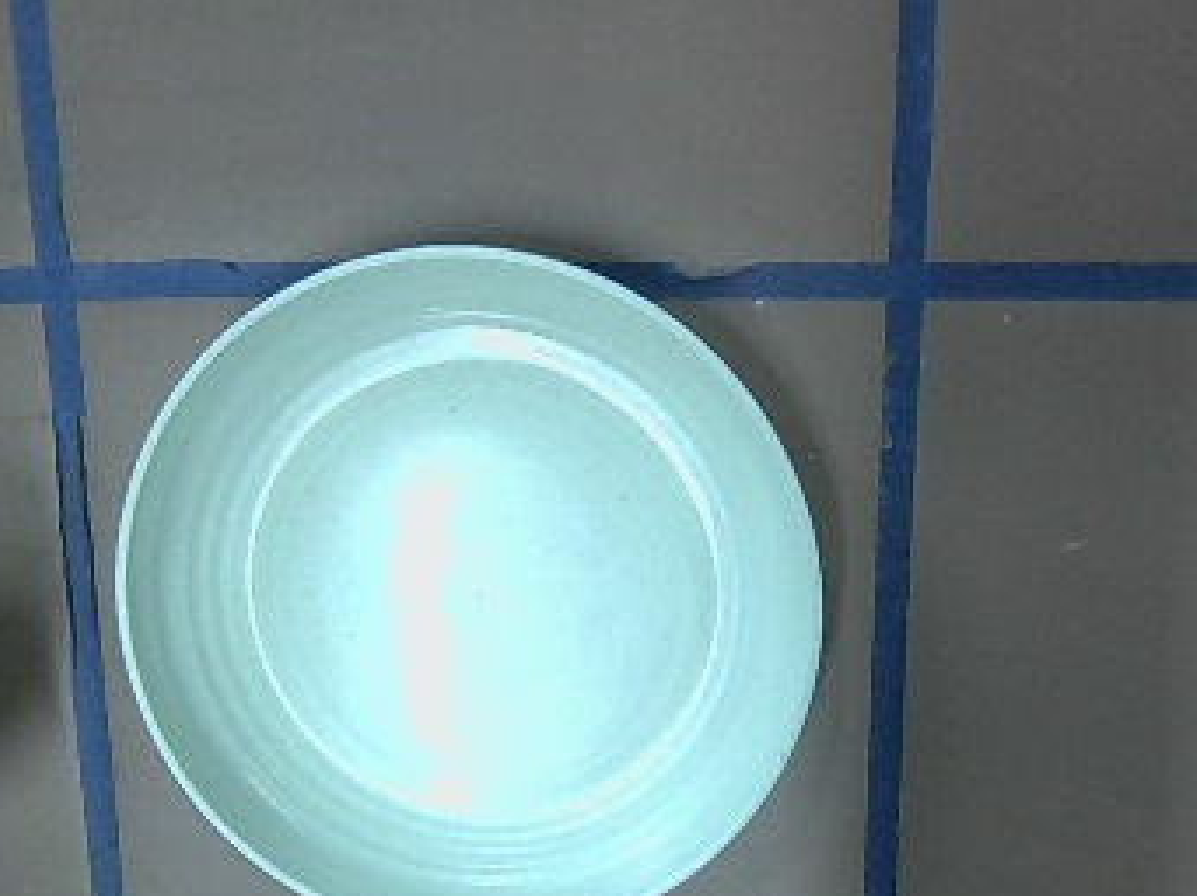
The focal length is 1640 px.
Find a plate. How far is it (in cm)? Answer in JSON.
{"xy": [474, 554], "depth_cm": 46.9}
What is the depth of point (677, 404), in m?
0.448
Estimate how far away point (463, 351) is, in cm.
45.1
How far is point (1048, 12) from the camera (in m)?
0.431
